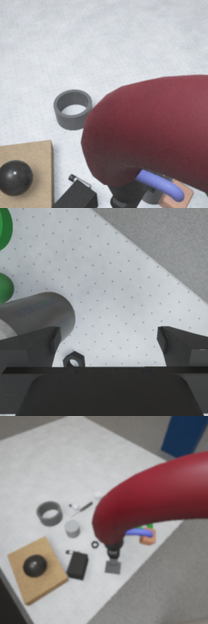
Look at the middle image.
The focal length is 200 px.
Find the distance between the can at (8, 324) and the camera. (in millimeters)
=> About 144 mm.
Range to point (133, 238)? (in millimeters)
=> Roughly 1069 mm.
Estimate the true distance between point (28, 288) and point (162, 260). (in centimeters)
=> 93.4 cm or so.
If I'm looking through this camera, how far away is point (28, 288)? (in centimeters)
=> That's 26.4 cm.
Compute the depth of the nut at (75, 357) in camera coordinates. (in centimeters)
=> The nut at (75, 357) sits about 25.8 cm away.
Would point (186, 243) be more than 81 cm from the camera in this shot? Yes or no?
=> Yes.
